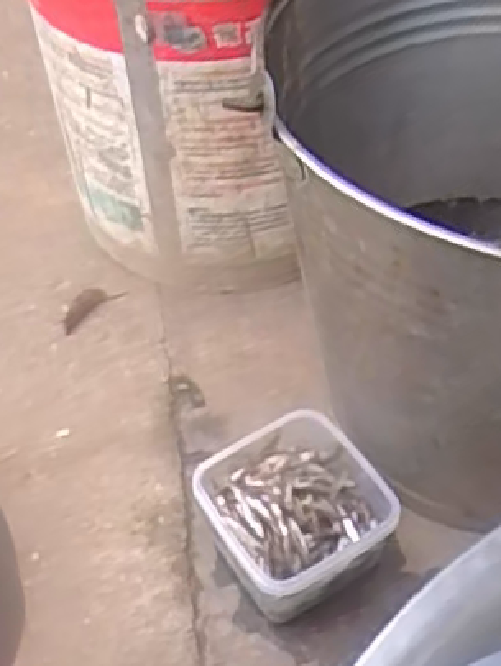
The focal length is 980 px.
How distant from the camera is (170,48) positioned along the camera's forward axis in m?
0.632

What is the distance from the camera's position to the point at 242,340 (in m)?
0.771

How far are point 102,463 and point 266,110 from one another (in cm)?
32.8

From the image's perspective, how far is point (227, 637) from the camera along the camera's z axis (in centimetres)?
61.2

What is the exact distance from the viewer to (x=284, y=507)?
1.981ft

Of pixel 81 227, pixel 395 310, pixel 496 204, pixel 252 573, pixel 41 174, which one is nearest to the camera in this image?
pixel 395 310

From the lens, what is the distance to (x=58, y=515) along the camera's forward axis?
68.9 centimetres

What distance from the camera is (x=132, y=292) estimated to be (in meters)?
0.812

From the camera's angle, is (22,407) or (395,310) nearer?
(395,310)

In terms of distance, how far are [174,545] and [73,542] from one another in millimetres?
75

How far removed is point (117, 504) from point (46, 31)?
1.113ft

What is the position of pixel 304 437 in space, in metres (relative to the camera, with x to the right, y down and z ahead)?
(0.035, 0.068, 0.645)

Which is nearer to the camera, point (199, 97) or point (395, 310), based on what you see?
point (395, 310)

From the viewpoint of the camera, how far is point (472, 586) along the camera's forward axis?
45.6 cm

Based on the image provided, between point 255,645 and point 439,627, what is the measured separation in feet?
0.633

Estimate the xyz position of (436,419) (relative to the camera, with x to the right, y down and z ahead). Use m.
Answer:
(0.106, 0.049, 0.567)

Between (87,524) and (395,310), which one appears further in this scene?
(87,524)

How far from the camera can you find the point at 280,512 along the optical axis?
1.978 ft

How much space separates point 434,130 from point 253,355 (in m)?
0.216

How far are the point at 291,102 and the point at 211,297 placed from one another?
0.775 feet

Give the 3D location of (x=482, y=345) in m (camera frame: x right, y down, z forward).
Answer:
(0.114, 0.006, 0.489)

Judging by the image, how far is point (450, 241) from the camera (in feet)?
1.424

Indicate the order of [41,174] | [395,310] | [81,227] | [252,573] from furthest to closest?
[41,174], [81,227], [252,573], [395,310]
